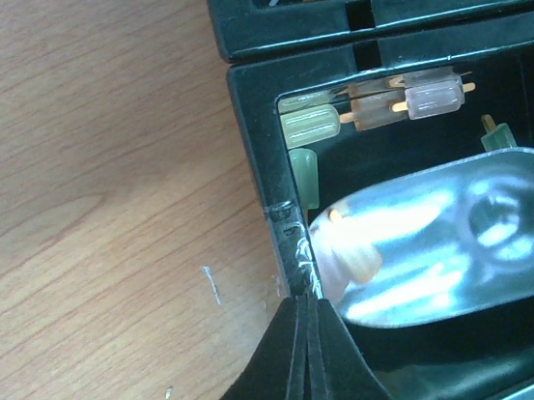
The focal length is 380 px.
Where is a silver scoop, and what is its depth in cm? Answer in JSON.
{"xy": [486, 231], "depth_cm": 15.1}
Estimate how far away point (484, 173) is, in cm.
15.0
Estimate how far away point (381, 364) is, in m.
0.139
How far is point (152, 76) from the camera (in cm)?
15.3
